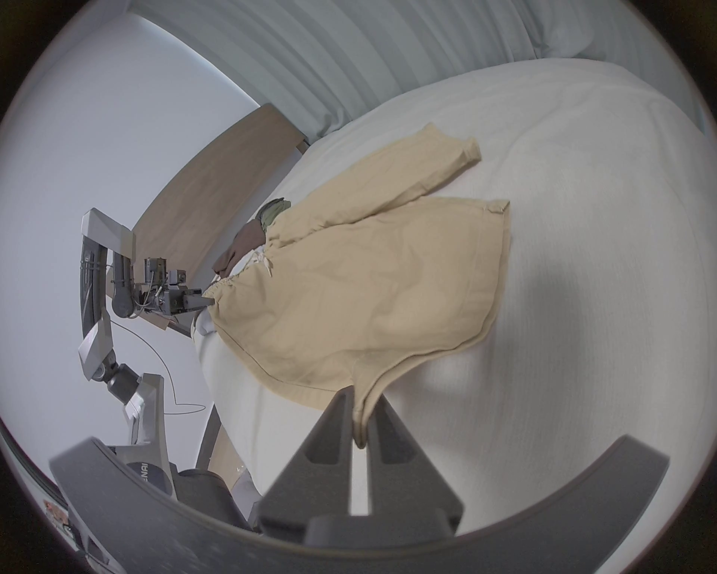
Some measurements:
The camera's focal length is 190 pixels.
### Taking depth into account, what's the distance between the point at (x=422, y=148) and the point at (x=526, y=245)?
That's roughly 10.3 in.

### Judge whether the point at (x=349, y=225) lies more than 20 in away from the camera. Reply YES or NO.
NO

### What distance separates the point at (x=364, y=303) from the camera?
Looks like 6.9 in.

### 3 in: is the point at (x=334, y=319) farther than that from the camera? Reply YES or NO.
YES

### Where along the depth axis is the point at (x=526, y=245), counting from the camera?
Close to 4.7 in.

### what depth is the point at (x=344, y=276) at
8.1 in or so.

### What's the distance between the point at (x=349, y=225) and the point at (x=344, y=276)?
roughly 3.8 in

